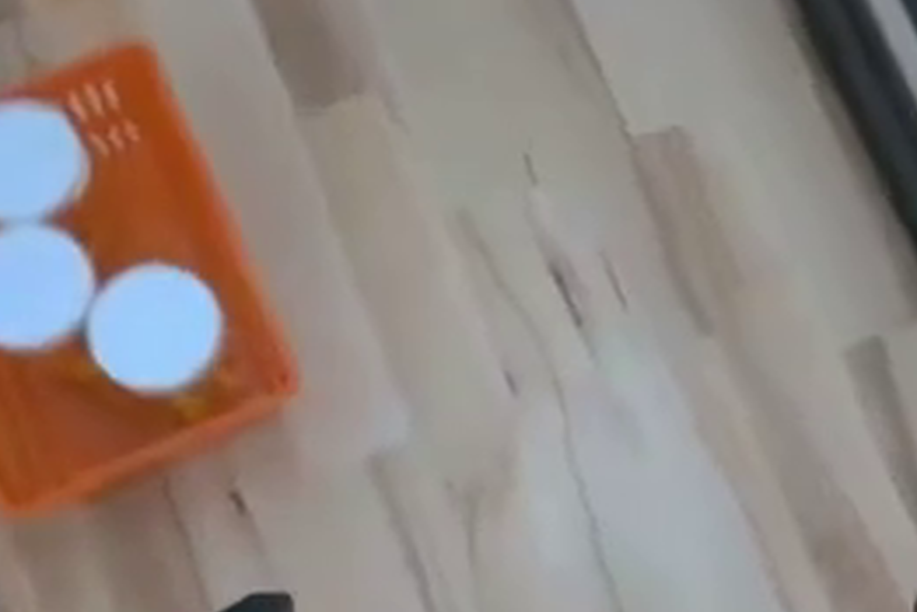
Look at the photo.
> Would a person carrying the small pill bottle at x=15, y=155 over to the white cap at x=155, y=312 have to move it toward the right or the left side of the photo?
right
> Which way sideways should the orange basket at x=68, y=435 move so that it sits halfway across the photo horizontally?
right
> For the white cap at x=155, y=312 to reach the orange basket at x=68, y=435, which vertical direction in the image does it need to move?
down
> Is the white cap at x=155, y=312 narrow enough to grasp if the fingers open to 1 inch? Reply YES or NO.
NO
